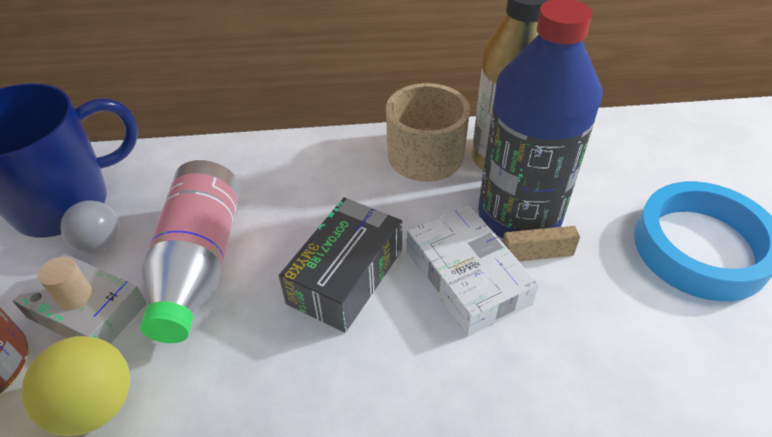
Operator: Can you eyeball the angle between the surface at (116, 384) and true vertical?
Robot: 14°
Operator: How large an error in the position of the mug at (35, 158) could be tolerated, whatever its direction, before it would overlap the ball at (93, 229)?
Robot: 0.6 centimeters
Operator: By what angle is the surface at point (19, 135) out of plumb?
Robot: 2°
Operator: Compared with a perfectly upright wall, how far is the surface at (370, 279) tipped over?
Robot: 0°
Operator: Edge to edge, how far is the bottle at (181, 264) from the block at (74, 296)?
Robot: 0.5 centimeters
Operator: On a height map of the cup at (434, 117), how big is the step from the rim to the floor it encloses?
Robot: 4.5 centimeters
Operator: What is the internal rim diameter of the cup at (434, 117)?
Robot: 6.0 centimeters
